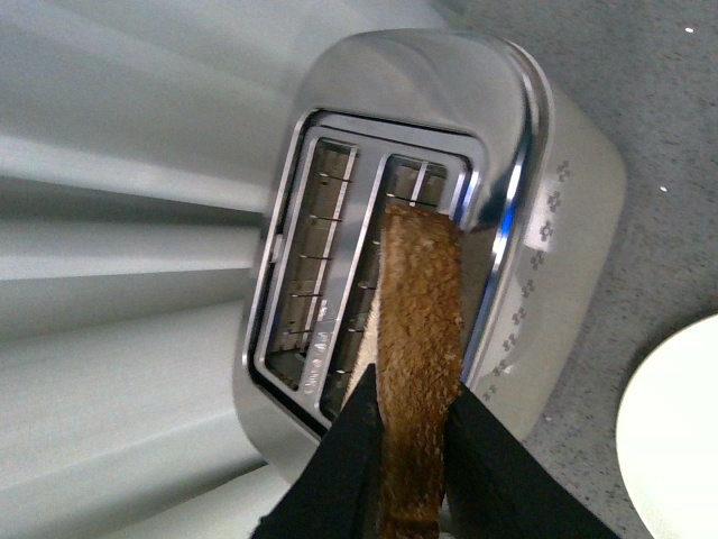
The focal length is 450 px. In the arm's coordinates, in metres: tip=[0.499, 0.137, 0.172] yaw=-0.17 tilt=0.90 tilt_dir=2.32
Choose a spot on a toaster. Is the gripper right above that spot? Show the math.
Toaster: pixel (444, 122)
Going straight down, the gripper lands at: (656, 306)
Offset right in the image ≈ -0.045 m
Offset up in the image ≈ 0.086 m
Image right, in the arm's axes = (cos(yaw), sin(yaw)) = (cos(-0.17), sin(-0.17)) = (0.986, -0.169)
Image up, in the arm's axes = (-sin(yaw), cos(yaw)) = (0.169, 0.986)
Move = offset right × image right + offset up × image up = -0.045 × (0.986, -0.169) + 0.086 × (0.169, 0.986) = (-0.030, 0.092) m
Target = tip + move = (0.499, 0.137) + (-0.030, 0.092) = (0.469, 0.229) m
Length of the move = √((-0.030)² + 0.092²) = 0.097 m
Lined up (within 0.02 m)? 0.097 ≥ 0.02, so no
